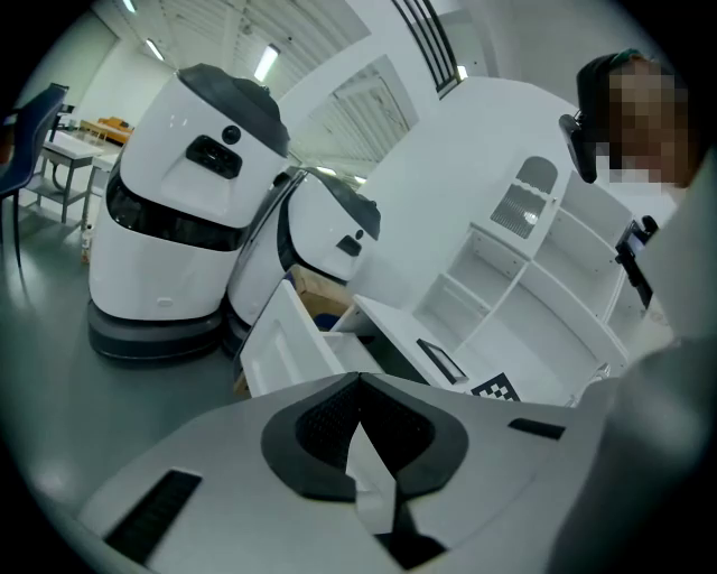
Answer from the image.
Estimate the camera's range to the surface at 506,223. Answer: ~53.0 centimeters
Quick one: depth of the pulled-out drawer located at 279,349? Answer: ~23.9 centimeters
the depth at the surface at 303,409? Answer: ~6.3 centimeters
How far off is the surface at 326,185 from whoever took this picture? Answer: ~64.5 centimeters
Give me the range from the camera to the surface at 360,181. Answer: ~362.8 centimeters
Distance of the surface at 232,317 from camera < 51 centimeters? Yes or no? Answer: no
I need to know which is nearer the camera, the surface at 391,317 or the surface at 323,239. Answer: the surface at 391,317
